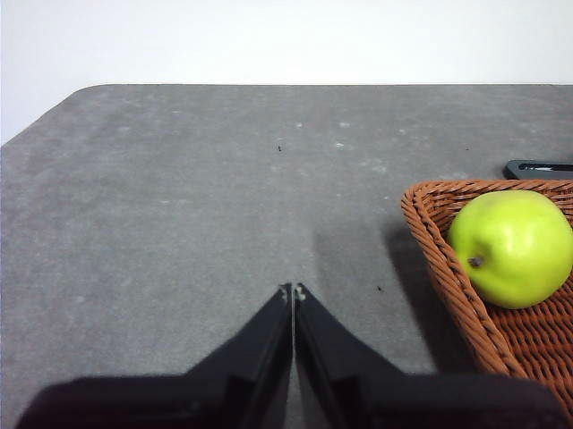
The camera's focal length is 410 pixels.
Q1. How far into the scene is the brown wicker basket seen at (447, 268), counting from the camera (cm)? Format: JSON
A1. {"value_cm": 22.3}

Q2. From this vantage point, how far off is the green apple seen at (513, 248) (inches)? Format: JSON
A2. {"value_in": 9.1}

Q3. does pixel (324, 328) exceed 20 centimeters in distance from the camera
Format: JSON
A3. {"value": false}

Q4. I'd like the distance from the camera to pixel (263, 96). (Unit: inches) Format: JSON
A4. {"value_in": 26.7}

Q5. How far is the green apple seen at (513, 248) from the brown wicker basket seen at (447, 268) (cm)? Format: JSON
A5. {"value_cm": 4.2}

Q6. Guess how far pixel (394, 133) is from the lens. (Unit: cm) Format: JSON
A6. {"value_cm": 55.4}

